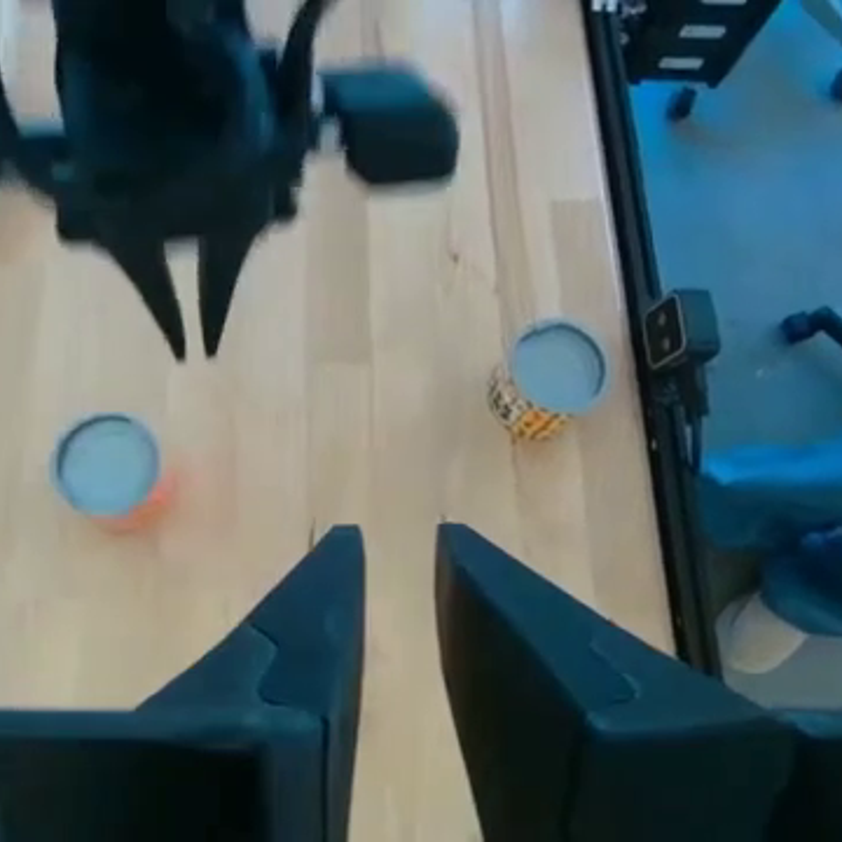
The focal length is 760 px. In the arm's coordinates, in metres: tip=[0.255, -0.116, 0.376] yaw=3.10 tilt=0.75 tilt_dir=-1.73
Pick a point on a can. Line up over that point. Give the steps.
Can: pixel (546, 387)
Where the gripper would land: (273, 701)
Gap right in the image ≈ 0.165 m
Gap up in the image ≈ 0.187 m
Image right, in the arm's axes = (cos(yaw), sin(yaw)) = (cos(3.10), sin(3.10)) = (-0.999, 0.042)
Image up, in the arm's axes = (-sin(yaw), cos(yaw)) = (-0.042, -0.999)
Move = gap right × image right + gap up × image up = 0.165 × (-0.999, 0.042) + 0.187 × (-0.042, -0.999) = (-0.173, -0.180) m
New position = tip + move = (0.255, -0.116) + (-0.173, -0.180) = (0.082, -0.296) m
Distance to move = √((-0.173)² + (-0.180)²) = 0.250 m
Already lined up (within 0.02 m)? 0.250 ≥ 0.02, so no
